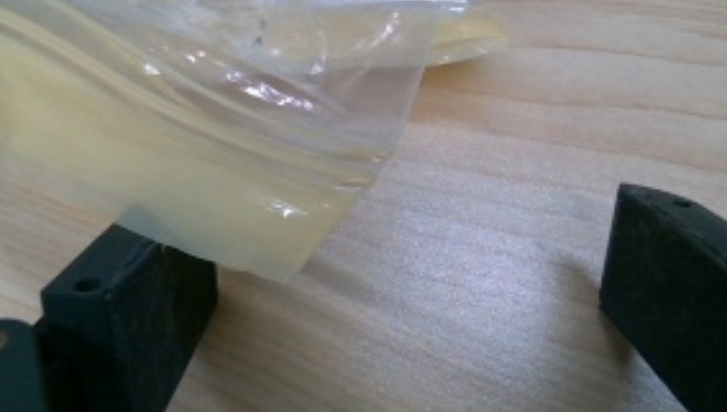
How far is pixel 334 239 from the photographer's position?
11.0 cm

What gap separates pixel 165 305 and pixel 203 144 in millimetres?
29

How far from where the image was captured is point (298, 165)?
0.094m

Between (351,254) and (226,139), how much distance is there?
0.033m

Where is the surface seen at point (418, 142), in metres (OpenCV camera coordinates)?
(0.011, -0.013, 0.115)

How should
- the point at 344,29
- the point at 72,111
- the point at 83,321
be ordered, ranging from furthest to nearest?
the point at 344,29
the point at 72,111
the point at 83,321

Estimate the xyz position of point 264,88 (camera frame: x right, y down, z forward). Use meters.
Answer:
(-0.018, -0.021, 0.100)

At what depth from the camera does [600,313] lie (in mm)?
103

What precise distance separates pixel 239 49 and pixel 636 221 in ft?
0.243

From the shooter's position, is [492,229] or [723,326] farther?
[492,229]

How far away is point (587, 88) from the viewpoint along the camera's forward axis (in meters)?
0.127

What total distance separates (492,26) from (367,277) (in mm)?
67

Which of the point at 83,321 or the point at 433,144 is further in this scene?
the point at 433,144

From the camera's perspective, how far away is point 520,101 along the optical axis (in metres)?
0.126

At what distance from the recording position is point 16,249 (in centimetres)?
10.9

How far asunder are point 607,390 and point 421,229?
0.144 feet

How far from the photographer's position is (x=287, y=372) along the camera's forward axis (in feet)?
0.322

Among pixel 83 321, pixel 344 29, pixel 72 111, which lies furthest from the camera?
pixel 344 29

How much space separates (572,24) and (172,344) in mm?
117

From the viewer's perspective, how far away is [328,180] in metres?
0.094

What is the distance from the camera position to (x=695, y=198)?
0.114 meters

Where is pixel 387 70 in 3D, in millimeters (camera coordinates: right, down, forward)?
(5, -27, 109)

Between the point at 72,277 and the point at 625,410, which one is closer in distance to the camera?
the point at 72,277
